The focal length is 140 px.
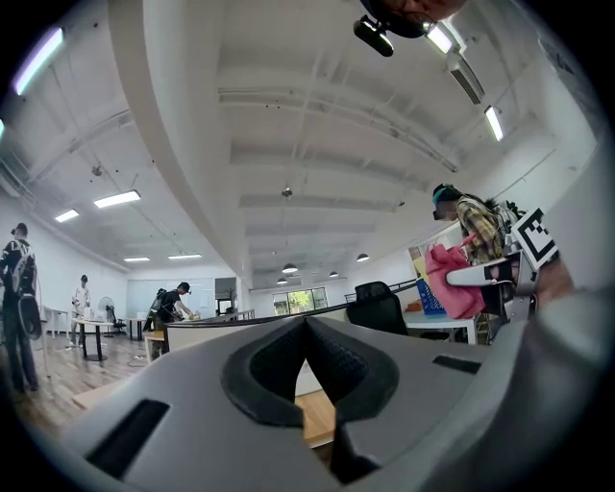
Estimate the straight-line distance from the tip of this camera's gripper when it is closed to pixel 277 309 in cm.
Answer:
630.7

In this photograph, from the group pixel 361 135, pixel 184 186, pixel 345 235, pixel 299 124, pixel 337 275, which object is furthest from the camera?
pixel 337 275

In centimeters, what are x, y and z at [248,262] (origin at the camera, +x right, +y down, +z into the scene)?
(-223.7, 64.8, 563.4)

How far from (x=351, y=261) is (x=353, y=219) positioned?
2.342 m

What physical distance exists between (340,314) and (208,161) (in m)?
2.152

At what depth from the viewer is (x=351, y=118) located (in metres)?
1.732

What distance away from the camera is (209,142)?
134.0 centimetres

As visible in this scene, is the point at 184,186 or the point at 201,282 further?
the point at 201,282

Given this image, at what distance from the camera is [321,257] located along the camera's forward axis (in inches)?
270.78

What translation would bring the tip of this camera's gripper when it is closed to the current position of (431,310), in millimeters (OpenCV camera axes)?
(1051, 477, 797)

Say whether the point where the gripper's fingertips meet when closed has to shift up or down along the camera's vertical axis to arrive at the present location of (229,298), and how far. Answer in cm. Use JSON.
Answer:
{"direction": "down", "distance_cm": 174.5}

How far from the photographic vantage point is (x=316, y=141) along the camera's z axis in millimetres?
2273

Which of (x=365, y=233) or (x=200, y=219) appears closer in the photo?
(x=200, y=219)

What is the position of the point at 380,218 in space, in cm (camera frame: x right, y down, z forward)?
(298.5, -110.7, 522.6)

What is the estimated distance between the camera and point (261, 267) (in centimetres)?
654.2

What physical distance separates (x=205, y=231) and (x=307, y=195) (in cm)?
267.9

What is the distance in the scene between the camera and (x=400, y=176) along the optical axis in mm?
3318

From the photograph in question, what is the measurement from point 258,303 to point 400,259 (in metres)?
5.980

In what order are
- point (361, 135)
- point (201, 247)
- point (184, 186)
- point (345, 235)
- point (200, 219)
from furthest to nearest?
point (345, 235) > point (201, 247) > point (361, 135) > point (200, 219) > point (184, 186)

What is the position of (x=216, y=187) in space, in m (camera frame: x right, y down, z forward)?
(-1.251, -0.852, 1.821)

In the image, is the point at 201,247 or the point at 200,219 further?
the point at 201,247

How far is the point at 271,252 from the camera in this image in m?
5.708

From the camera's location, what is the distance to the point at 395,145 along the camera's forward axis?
2.374m

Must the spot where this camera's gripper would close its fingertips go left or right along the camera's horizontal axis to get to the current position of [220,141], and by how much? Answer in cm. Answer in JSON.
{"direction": "left", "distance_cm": 122.5}

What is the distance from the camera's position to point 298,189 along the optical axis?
3462 mm

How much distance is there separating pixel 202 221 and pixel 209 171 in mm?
635

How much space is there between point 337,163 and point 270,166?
4.697 feet
